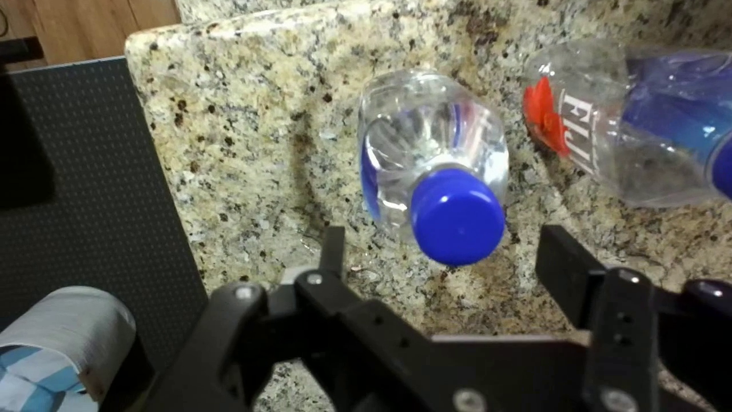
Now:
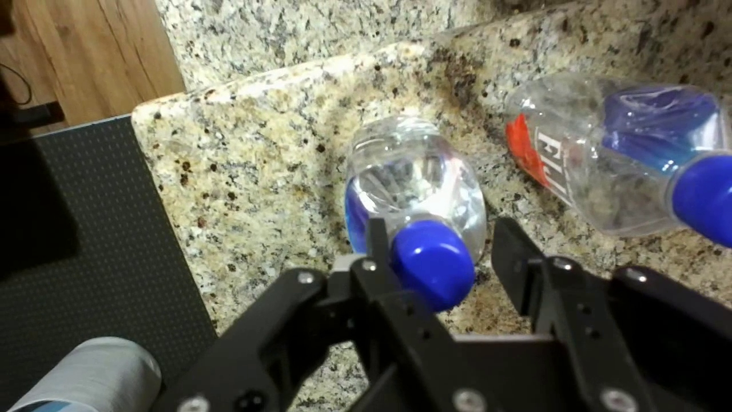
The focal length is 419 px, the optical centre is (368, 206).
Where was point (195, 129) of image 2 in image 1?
[194, 65]
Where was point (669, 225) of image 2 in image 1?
[705, 196]
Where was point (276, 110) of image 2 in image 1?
[283, 52]
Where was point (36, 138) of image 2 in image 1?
[12, 75]
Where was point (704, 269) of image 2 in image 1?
[698, 253]
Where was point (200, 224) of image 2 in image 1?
[193, 169]
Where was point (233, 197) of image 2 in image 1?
[230, 142]
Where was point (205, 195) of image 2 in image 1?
[200, 139]
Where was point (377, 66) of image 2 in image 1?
[396, 14]
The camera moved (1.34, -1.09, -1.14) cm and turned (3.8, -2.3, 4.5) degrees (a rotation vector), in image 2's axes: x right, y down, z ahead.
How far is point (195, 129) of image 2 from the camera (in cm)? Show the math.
Same point in image 1: (194, 65)
Lens distortion: small
With the camera's turn undone = (194, 65) rotated by (-3.8, 2.3, -4.5) degrees = (207, 110)
Disparity in y = 110 − 129 = -19 px
Pixels from centre = 110 − 206 = -96 px
Depth = (focal length × move down − pixels from centre × move ahead) ÷ disparity = (419 × (-1.09) − (-96) × (-1.14)) ÷ (-19) = (-456.71 − 109.44) ÷ (-19) = -566.15 ÷ (-19) = 29.8 cm
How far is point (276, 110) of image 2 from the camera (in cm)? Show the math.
Same point in image 1: (283, 52)
Lens distortion: small
With the camera's turn undone = (283, 52) rotated by (-3.8, 2.3, -4.5) degrees = (292, 90)
Disparity in y = 90 − 110 = -20 px
Pixels from centre = 90 − 206 = -116 px
Depth = (focal length × move down − pixels from centre × move ahead) ÷ disparity = (419 × (-1.09) − (-116) × (-1.14)) ÷ (-20) = (-456.71 − 132.24) ÷ (-20) = -588.95 ÷ (-20) = 29.4 cm
